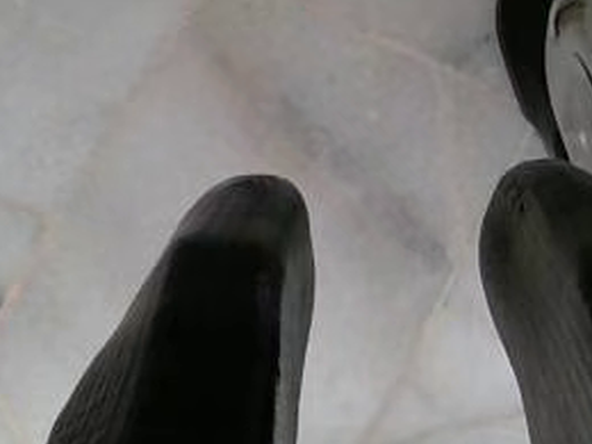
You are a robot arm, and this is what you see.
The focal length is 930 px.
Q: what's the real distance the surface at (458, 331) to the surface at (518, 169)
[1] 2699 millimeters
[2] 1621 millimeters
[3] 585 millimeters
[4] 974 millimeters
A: [3]
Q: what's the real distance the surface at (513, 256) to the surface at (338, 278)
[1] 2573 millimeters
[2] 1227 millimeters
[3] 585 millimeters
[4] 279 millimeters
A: [3]
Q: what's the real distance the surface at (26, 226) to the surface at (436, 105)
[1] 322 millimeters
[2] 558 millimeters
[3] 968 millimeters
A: [1]
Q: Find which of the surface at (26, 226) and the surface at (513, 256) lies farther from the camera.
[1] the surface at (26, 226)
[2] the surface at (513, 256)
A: [1]
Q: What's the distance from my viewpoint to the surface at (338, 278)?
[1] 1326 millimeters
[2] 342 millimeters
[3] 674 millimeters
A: [3]
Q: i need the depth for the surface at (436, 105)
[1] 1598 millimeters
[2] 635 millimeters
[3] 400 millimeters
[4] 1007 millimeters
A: [2]
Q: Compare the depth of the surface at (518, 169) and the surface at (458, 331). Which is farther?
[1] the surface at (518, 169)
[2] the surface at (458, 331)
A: [2]
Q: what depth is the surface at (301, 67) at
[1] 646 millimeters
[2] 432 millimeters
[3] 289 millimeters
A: [1]
